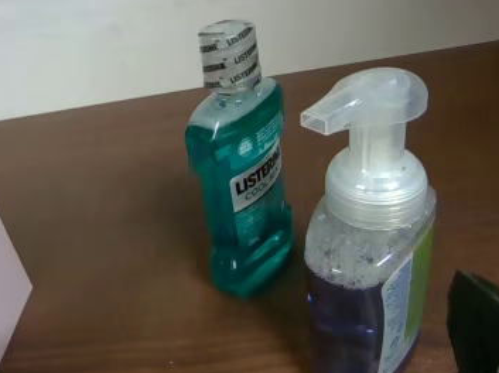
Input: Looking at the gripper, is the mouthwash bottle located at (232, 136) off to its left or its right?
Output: right
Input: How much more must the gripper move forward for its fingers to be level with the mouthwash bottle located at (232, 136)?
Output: 15.7 centimetres
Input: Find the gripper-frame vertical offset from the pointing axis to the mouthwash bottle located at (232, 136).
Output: 3.3 centimetres down
